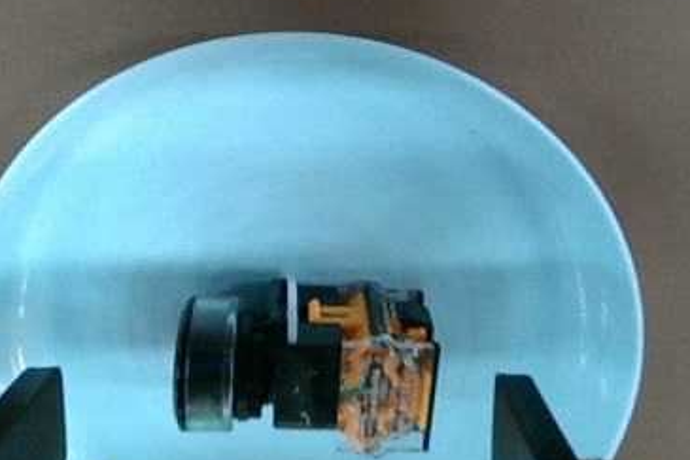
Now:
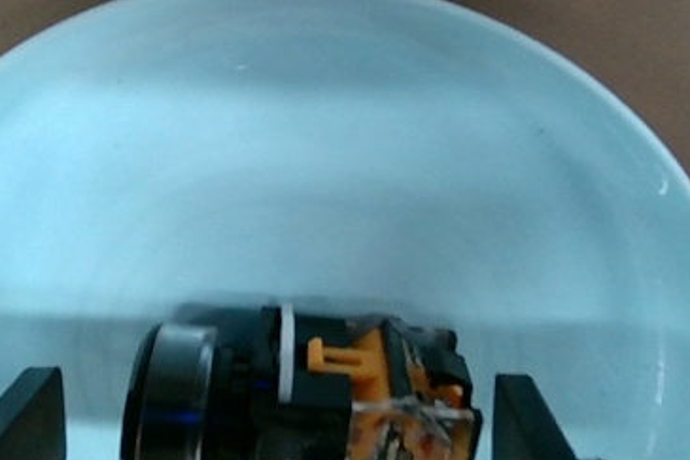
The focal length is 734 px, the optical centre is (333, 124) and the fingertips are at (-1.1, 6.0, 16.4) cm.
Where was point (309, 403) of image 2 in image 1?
[310, 343]
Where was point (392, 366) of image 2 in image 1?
[372, 316]
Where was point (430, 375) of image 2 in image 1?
[401, 321]
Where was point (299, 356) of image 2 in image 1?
[302, 313]
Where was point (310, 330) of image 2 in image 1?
[310, 294]
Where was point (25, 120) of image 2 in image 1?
[86, 146]
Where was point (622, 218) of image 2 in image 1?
[541, 194]
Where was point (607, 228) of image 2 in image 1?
[529, 201]
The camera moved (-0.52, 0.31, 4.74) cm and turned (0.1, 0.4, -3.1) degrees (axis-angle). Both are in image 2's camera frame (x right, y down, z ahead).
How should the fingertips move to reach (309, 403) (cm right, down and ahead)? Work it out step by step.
In image 1: (310, 343)
Lens distortion: small
Without the rotation = (310, 343) rotated by (-0.1, -0.4, 3.1) degrees = (293, 343)
Disparity in y = 343 − 403 = -60 px
Pixels from centre = 343 − 124 = 219 px
Depth = (focal length × move down − pixels from centre × move ahead) / disparity = (734 × 0.31 − 219 × 4.74) / (-60) = (227.54 − 1038.06) / (-60) = -810.52 / (-60) = 13.5 cm
Right of the camera = (x − centre x) × depth / focal length = (309 − 333) × 13.5 / 734 = -0.4 cm
Down from the camera = (y − centre y) × depth / focal length = (403 − 124) × 13.5 / 734 = 5.1 cm
From the fingertips = (right, down, depth) − fingertips = (-0.4, 5.1, 13.5) − (-1.1, 6.0, 16.4) = (0.7, -0.9, -2.9) cm
Between the fingers? maybe
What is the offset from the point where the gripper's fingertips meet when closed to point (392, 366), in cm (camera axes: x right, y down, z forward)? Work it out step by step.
In image 1: (372, 316)
Lens distortion: small
Without the rotation = (372, 316) rotated by (-0.1, -0.4, 3.1) degrees = (356, 319)
Disparity in y = 319 − 366 = -47 px
Pixels from centre = 319 − 124 = 195 px
Depth = (focal length × move down − pixels from centre × move ahead) / disparity = (734 × 0.31 − 195 × 4.74) / (-47) = (227.54 − 924.3) / (-47) = -696.76 / (-47) = 14.8 cm
Right of the camera = (x − centre x) × depth / focal length = (392 − 333) × 14.8 / 734 = 1.2 cm
Down from the camera = (y − centre y) × depth / focal length = (366 − 124) × 14.8 / 734 = 4.9 cm
From the fingertips = (right, down, depth) − fingertips = (1.2, 4.9, 14.8) − (-1.1, 6.0, 16.4) = (2.3, -1.1, -1.6) cm
Between the fingers? maybe
